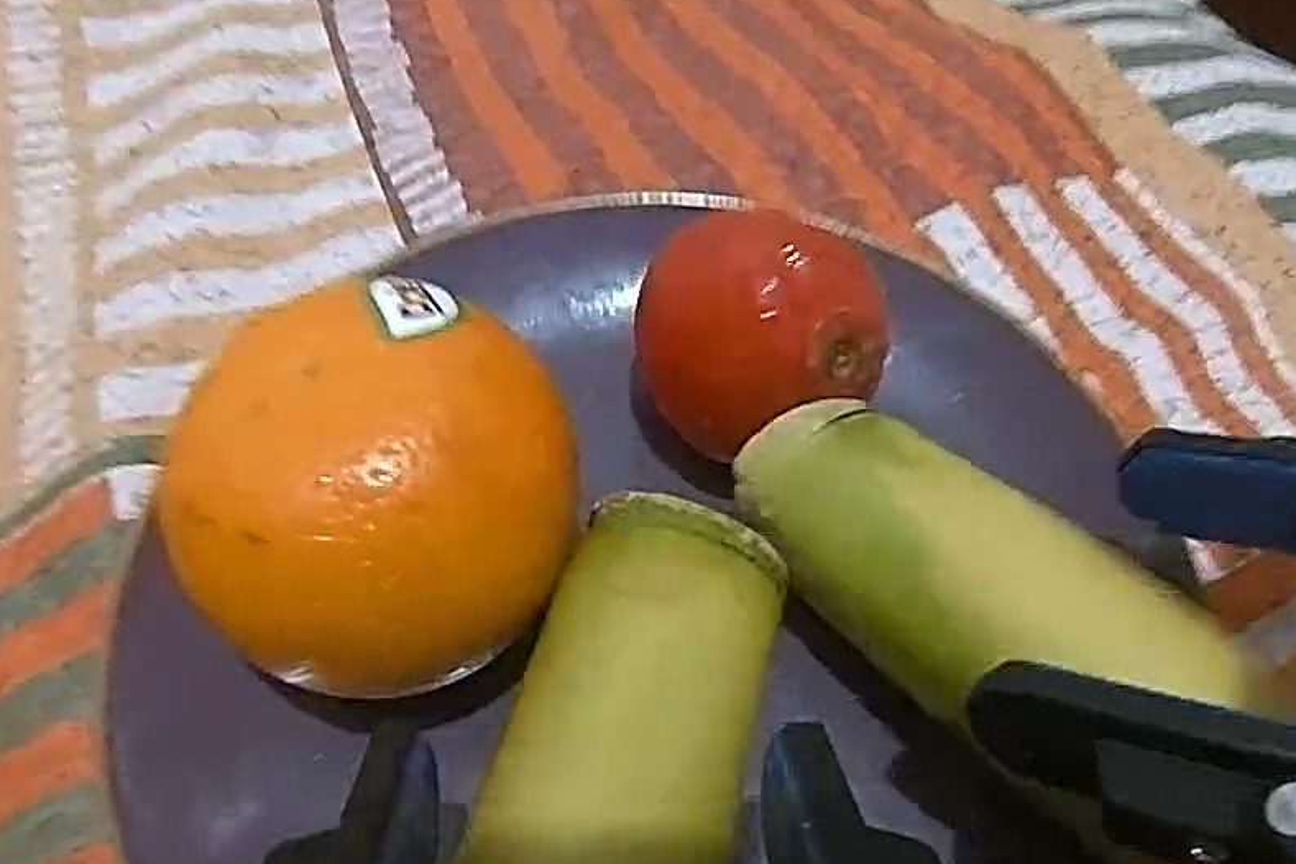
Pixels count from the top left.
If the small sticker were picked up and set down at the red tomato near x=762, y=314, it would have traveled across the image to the right.
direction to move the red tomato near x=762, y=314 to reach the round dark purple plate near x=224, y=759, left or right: left
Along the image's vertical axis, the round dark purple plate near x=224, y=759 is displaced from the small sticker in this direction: down.
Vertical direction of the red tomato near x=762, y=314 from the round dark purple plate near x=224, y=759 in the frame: up
